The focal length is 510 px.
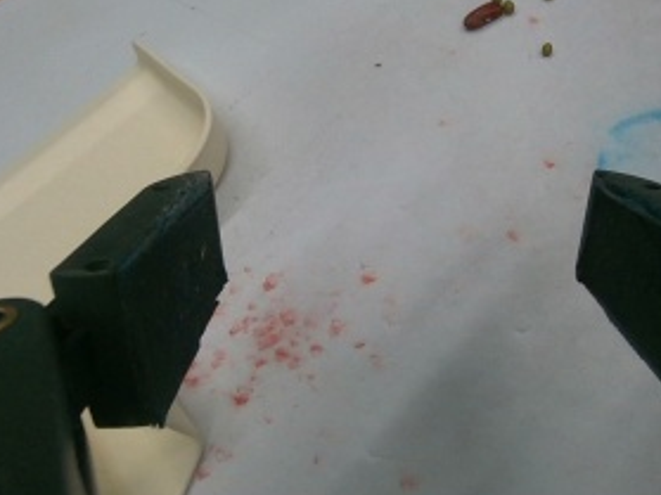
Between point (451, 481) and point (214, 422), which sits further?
point (214, 422)

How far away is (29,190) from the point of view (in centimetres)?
22.6

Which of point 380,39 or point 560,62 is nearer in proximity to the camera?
point 560,62

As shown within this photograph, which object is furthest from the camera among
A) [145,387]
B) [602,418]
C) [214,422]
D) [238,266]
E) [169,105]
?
[169,105]

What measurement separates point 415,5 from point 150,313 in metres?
0.189

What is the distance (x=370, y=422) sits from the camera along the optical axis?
13.5 centimetres

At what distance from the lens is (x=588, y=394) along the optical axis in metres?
0.122

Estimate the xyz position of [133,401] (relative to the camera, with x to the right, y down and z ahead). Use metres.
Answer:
(-0.029, 0.023, 0.079)

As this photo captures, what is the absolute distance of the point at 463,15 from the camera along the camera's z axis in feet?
0.673

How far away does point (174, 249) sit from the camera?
89 millimetres

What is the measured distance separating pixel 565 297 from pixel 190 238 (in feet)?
0.325

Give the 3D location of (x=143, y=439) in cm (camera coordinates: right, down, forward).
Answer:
(-5.2, 5.4, 15.0)

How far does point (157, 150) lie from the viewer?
214 millimetres

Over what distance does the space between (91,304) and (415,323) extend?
3.61 inches

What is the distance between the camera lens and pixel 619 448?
114mm

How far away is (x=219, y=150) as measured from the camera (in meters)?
0.191

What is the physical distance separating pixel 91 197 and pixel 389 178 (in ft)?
0.399

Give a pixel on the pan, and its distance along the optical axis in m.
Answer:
[15,190], 0.229 m
